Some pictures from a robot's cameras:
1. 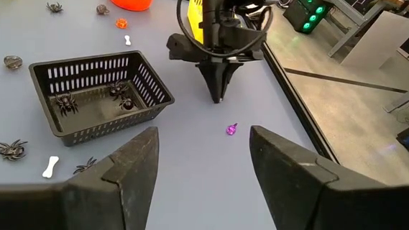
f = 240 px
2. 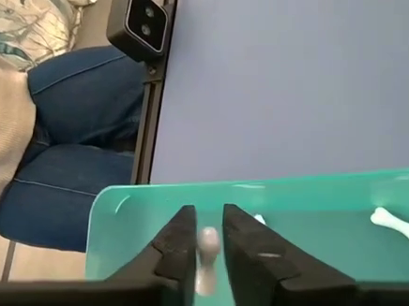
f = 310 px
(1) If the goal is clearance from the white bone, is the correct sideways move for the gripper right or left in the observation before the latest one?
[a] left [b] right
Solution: [b]
